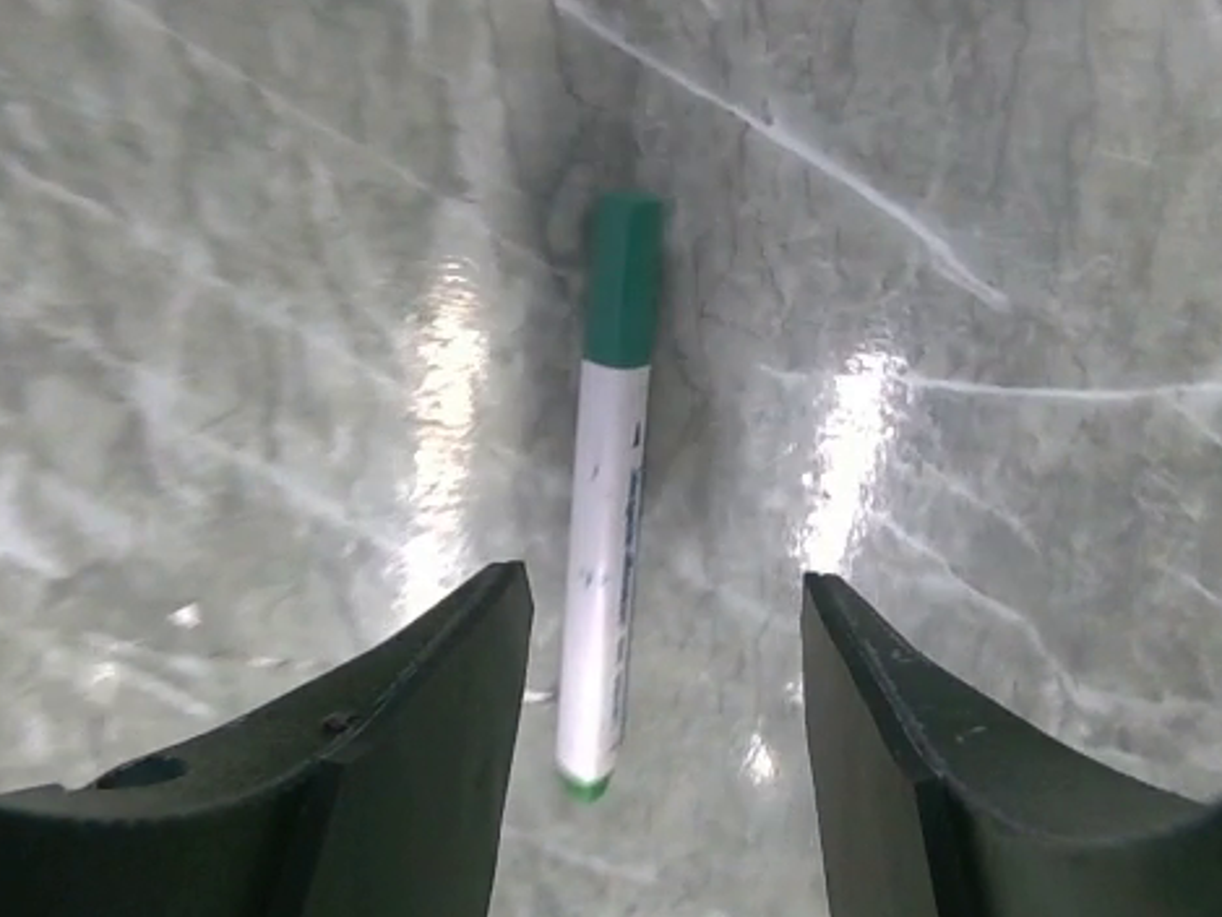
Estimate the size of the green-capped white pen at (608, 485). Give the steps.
Actual size ≈ 12.5 cm
Opposite edges: (588, 796), (628, 193)
Size in pixels = sqrt((628 - 588)^2 + (796 - 193)^2) = 604 px
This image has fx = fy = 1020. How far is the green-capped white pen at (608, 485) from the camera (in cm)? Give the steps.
Distance = focal length * actual size / size in pixels = 1020 * 12.5 / 604 = 21.1 cm
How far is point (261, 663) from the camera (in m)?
0.209
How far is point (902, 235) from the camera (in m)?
0.193
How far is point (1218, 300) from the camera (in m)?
0.201
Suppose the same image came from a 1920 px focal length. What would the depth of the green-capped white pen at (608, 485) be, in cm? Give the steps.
Distance = focal length * actual size / size in pixels = 1920 * 12.5 / 604 = 39.7 cm
